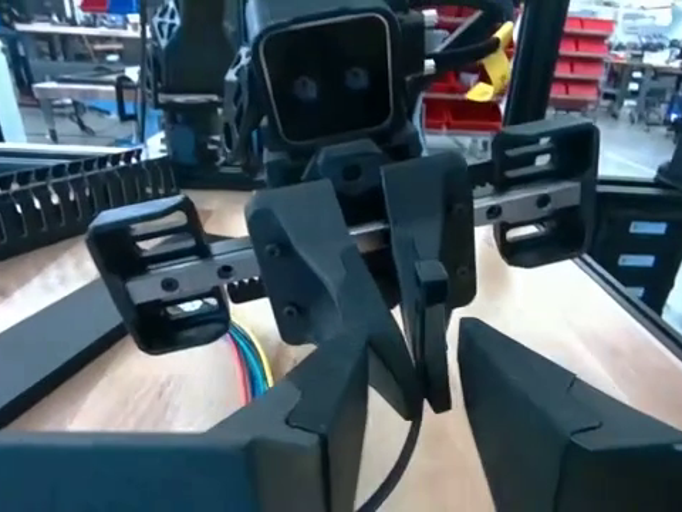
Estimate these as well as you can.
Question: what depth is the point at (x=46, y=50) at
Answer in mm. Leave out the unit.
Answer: 3851

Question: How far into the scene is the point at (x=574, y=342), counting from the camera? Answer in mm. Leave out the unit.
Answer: 270

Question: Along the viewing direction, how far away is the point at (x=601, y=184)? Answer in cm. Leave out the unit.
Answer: 54.1

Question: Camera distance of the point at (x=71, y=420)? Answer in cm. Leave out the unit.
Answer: 20.7

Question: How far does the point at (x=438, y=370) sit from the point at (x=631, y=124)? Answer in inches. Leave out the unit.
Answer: 203.4

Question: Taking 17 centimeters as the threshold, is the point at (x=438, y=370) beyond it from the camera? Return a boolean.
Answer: false

